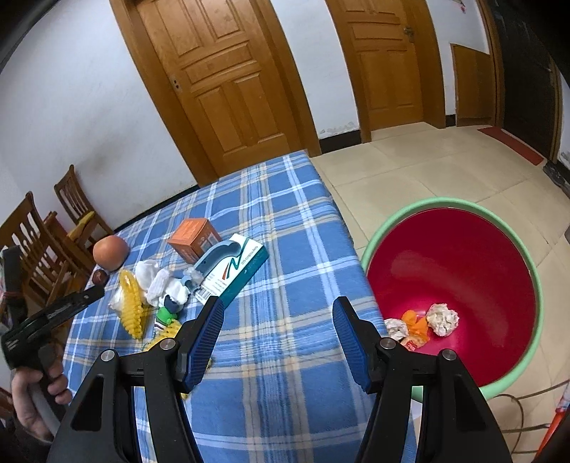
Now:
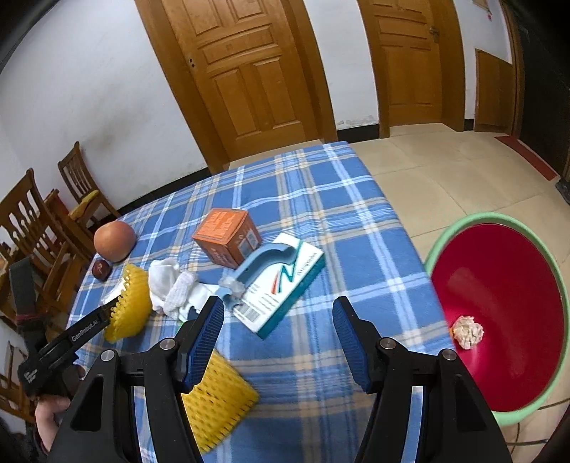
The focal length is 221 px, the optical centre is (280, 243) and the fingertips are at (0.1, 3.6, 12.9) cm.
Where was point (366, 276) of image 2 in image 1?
[300, 262]
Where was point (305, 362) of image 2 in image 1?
[247, 332]
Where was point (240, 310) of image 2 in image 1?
[199, 293]
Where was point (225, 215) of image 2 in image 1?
[191, 223]
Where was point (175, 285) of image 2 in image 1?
[155, 279]
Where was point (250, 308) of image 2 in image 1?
[207, 291]
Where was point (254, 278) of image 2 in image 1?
[211, 269]
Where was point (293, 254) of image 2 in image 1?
[239, 248]
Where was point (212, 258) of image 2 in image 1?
[184, 258]
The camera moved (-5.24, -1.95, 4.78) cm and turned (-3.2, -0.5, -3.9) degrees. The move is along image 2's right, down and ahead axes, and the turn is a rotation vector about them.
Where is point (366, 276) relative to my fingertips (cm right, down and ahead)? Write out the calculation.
Match in image 1: (300, 262)
Lens distortion: too large to triangulate
Depth ≈ 17.6 cm
Right of the camera ≈ 7.3 cm
Down from the camera ≈ 2.8 cm
Offset = (right, down, depth) - fingertips = (7.3, 2.8, 17.6) - (0.1, 3.6, 12.9) = (7.2, -0.8, 4.7) cm
Between the fingers? no
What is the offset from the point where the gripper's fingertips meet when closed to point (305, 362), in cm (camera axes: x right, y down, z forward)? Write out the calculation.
Match in image 1: (247, 332)
Lens distortion: too large to triangulate
Depth ≈ 14.6 cm
Right of the camera ≈ 1.9 cm
Down from the camera ≈ 8.8 cm
Offset = (right, down, depth) - fingertips = (1.9, 8.8, 14.6) - (0.1, 3.6, 12.9) = (1.8, 5.2, 1.7) cm
Between the fingers? no
